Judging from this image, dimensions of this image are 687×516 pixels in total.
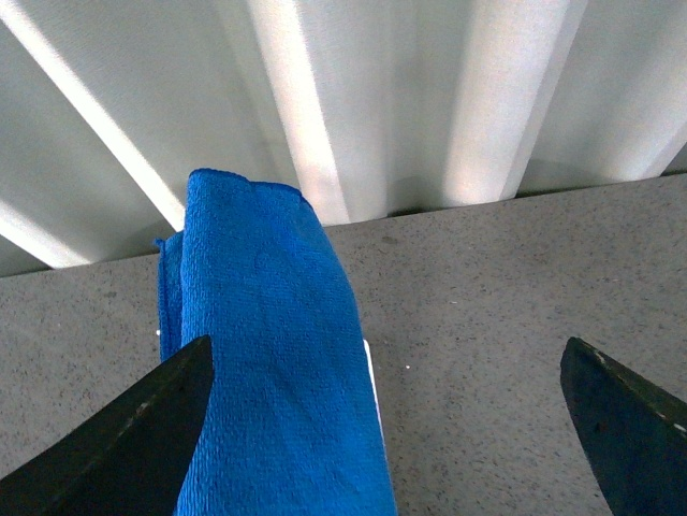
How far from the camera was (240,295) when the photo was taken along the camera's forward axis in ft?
0.72

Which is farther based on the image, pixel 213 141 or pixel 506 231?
pixel 506 231

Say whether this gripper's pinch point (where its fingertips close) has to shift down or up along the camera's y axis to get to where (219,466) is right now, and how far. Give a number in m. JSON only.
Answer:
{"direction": "down", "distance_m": 0.060}

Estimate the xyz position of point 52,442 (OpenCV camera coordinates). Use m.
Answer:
(-0.247, 0.150, 0.360)

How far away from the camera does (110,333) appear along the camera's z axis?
40.9cm

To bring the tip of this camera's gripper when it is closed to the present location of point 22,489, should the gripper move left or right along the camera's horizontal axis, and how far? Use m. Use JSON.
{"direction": "left", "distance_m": 0.053}

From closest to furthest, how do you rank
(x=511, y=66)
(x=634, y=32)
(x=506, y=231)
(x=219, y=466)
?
(x=219, y=466)
(x=511, y=66)
(x=634, y=32)
(x=506, y=231)

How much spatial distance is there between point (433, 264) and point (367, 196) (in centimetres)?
9.1

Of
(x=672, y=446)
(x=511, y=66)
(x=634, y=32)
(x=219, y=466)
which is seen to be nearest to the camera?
(x=672, y=446)

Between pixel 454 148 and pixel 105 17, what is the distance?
286 mm

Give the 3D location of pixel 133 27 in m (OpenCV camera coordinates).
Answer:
(-0.132, -0.150, 0.268)

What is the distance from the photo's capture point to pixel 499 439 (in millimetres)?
320

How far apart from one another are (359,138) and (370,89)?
0.04 meters

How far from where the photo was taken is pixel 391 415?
33.8 centimetres

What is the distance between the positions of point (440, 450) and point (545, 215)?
249 mm

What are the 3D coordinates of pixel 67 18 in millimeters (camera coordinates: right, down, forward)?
(-154, -137, 237)

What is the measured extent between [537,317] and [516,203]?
12.6cm

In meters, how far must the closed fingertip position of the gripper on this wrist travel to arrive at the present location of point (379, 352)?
0.27

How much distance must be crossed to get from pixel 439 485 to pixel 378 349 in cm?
11.3

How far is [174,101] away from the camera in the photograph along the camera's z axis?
322 millimetres

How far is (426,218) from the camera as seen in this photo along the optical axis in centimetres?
43.7

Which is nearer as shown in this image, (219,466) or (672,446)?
(672,446)

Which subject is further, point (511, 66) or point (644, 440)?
point (511, 66)

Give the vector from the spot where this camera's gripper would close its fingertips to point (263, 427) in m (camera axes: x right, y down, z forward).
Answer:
(-0.044, 0.051, 0.088)

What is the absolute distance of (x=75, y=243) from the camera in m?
0.43

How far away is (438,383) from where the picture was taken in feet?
1.14

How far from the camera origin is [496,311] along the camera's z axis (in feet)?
1.23
